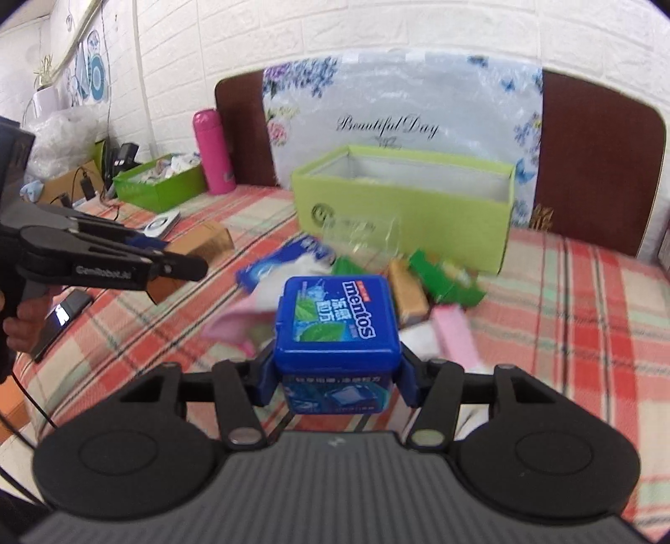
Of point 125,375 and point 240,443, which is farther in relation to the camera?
point 125,375

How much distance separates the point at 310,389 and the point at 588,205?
0.464m

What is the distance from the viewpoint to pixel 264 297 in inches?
9.41

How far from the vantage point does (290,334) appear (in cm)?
11.6

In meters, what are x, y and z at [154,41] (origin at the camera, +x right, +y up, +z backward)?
(-0.524, 0.661, -0.597)

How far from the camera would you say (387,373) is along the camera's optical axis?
11.1 cm

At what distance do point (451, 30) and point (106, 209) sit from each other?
2.904 ft

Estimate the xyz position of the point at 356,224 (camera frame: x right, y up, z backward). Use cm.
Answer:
(2.7, 5.7, -38.5)

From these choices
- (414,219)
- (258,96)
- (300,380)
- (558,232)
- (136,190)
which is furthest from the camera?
(136,190)

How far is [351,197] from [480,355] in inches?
9.04

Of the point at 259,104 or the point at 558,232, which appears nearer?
the point at 558,232

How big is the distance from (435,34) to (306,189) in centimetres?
31.3

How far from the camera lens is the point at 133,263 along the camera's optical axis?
0.145 meters

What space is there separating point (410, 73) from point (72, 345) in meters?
0.597

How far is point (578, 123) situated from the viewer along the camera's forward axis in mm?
292

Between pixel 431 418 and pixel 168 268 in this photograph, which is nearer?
pixel 431 418

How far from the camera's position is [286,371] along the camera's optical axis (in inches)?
4.38

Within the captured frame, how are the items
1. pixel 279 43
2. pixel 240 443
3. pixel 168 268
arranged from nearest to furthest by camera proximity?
pixel 240 443 → pixel 168 268 → pixel 279 43

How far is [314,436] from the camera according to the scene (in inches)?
2.25

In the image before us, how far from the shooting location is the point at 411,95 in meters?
0.402

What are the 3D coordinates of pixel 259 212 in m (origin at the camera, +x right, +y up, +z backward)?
(-0.131, 0.099, -0.519)

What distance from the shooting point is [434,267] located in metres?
0.277

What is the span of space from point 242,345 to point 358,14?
20.13 inches
